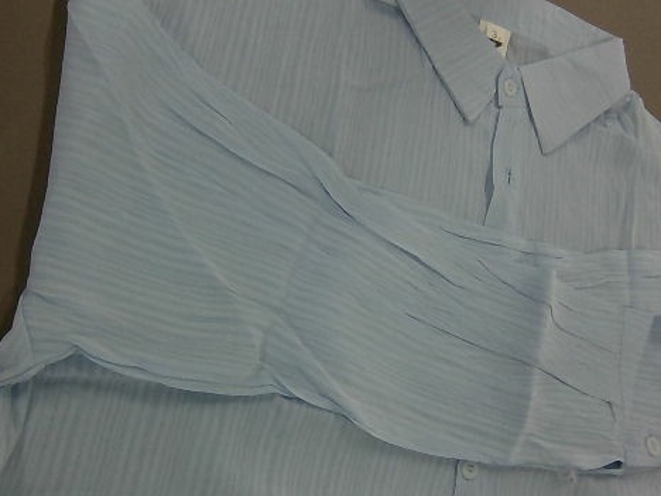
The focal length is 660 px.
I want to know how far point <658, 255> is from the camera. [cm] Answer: The depth is 49.9 cm.
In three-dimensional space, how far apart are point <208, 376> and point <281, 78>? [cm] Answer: 18.0 cm
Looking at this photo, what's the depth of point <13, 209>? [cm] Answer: 31.2 cm.
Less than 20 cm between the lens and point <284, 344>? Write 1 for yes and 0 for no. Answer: 0
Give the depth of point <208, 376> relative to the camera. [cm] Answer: 32.8 cm.
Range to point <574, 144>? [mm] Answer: About 485 mm from the camera.
